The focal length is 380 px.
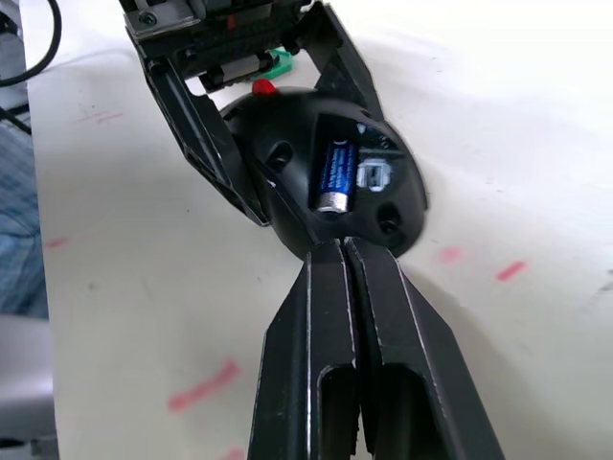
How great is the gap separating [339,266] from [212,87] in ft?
0.42

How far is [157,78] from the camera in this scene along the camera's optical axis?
13.9cm

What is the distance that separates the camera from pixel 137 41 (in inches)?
5.16

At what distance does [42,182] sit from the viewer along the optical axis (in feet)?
0.65

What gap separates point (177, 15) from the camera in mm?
137

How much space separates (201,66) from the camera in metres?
0.16

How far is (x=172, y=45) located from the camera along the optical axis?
0.462ft

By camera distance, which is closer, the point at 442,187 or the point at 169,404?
the point at 169,404

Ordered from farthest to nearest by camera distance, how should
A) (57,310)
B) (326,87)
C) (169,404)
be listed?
(326,87), (57,310), (169,404)

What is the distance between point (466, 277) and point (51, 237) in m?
0.17

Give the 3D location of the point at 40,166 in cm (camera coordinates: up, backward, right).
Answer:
(3.3, -21.0, -15.0)

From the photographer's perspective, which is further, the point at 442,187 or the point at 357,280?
the point at 442,187

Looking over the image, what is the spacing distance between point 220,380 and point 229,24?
0.13 metres

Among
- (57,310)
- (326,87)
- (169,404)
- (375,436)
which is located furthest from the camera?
(326,87)

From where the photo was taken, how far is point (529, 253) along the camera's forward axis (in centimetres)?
13.2

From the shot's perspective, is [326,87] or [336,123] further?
[326,87]

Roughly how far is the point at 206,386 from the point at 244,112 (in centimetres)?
10.0

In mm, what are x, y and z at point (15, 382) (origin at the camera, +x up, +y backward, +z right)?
(-123, -291, -227)

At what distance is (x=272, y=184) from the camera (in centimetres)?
13.2

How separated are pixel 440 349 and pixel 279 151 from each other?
0.305 feet

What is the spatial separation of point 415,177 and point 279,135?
0.05m

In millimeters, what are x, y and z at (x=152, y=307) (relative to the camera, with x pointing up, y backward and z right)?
(-29, -133, -54)

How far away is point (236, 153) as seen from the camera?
13.8 centimetres
